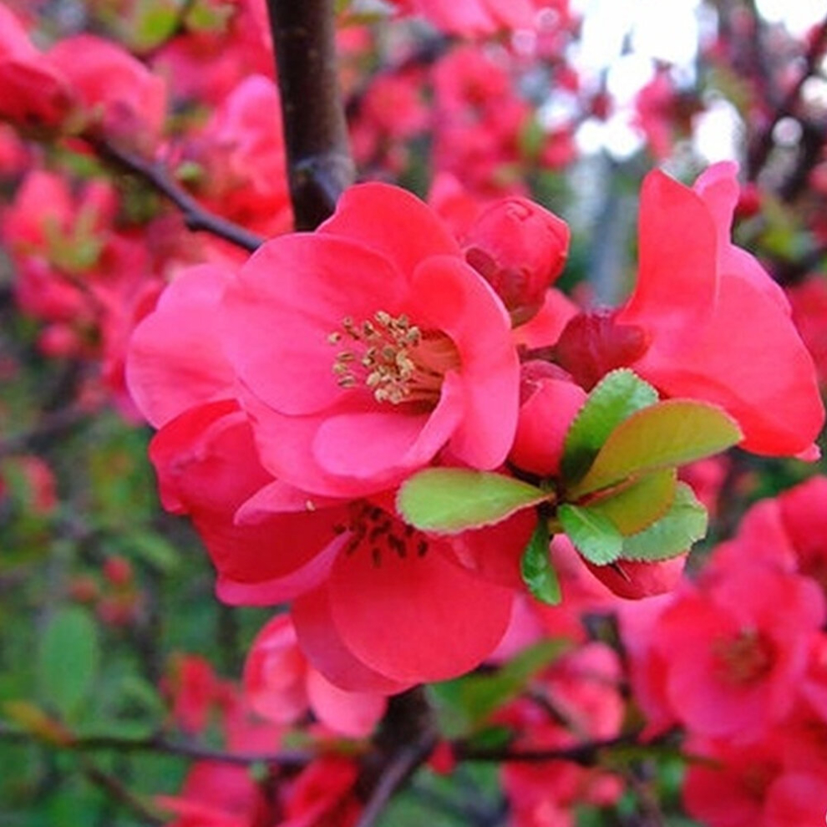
The camera sees the red flower at (371,349) at a depth of 25.6 centimetres.
The camera sees the pink petal at (478,357) at a depth of 24.0 centimetres.
The estimated depth of the spot at pixel (805,425) from the camera is 24.6 centimetres.
The distance from the camera to the spot at pixel (354,592) is 25.8 centimetres.
The range from the camera to the spot at pixel (455,325) is 24.5 centimetres.
